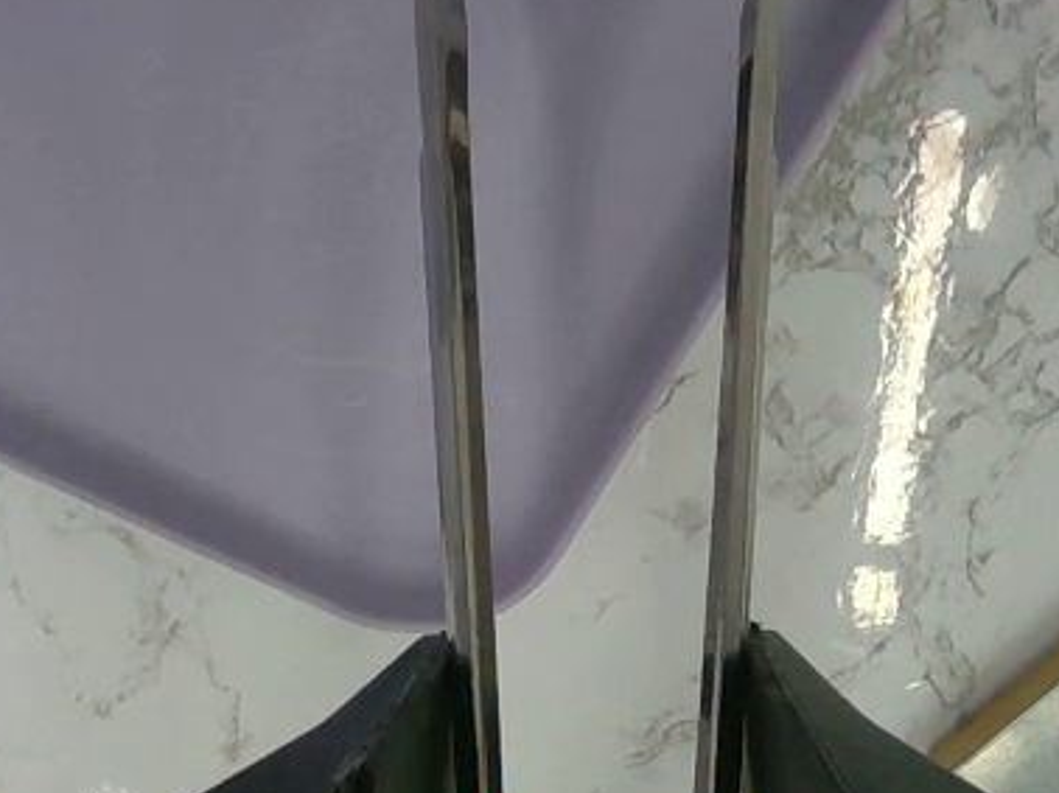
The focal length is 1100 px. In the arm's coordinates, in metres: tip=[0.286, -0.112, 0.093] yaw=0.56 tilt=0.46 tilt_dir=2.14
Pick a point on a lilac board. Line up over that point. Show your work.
Lilac board: at (60, 119)
Where the gripper would land: (600, 457)
Offset right in the image ≈ -0.096 m
Offset up in the image ≈ 0.065 m
Image right, in the arm's axes = (cos(yaw), sin(yaw)) = (cos(0.56), sin(0.56)) = (0.847, 0.531)
Image up, in the arm's axes = (-sin(yaw), cos(yaw)) = (-0.531, 0.847)
Move = offset right · image right + offset up · image up = -0.096 · (0.847, 0.531) + 0.065 · (-0.531, 0.847) = (-0.116, 0.004) m
Target = tip + move = (0.286, -0.112) + (-0.116, 0.004) = (0.170, -0.108) m
Distance to move = √((-0.116)² + 0.004²) = 0.116 m
Lined up before moving (within 0.02 m)? 0.116 ≥ 0.02, so no
